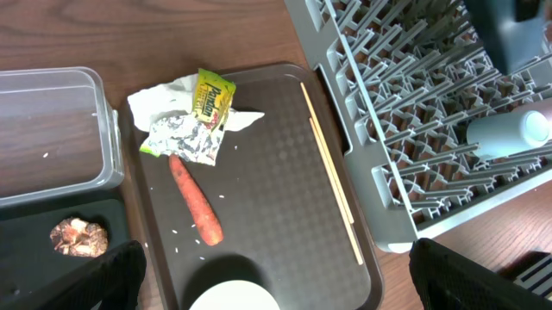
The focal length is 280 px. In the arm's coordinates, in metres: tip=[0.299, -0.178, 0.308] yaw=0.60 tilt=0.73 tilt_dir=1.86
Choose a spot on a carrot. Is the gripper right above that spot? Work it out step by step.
Carrot: pixel (205, 220)
Going straight down, the gripper lands at: (219, 230)
Error right in the picture ≈ -0.018 m
Error up in the picture ≈ 0.012 m
Picture right, in the arm's axes = (cos(yaw), sin(yaw)) = (cos(0.60), sin(0.60)) = (0.825, 0.565)
Picture up, in the arm's axes = (-sin(yaw), cos(yaw)) = (-0.565, 0.825)
Move = error right × picture right + error up × picture up = -0.018 × (0.825, 0.565) + 0.012 × (-0.565, 0.825) = (-0.022, 0.000) m
New position = tip + move = (0.299, -0.178) + (-0.022, 0.000) = (0.277, -0.178) m
Distance to move = √((-0.022)² + 0.000²) = 0.022 m
Lined up (within 0.02 m)? 0.022 ≥ 0.02, so no
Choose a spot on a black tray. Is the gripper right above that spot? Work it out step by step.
Black tray: pixel (285, 250)
Going straight down, the gripper lands at: (219, 230)
Error right in the picture ≈ 0.096 m
Error up in the picture ≈ -0.028 m
Picture right, in the arm's axes = (cos(yaw), sin(yaw)) = (cos(0.60), sin(0.60)) = (0.825, 0.565)
Picture up, in the arm's axes = (-sin(yaw), cos(yaw)) = (-0.565, 0.825)
Move = error right × picture right + error up × picture up = 0.096 × (0.825, 0.565) + (-0.028) × (-0.565, 0.825) = (0.095, 0.031) m
New position = tip + move = (0.299, -0.178) + (0.095, 0.031) = (0.394, -0.147) m
Distance to move = √(0.095² + 0.031²) = 0.100 m
Lined up (within 0.02 m)? 0.100 ≥ 0.02, so no
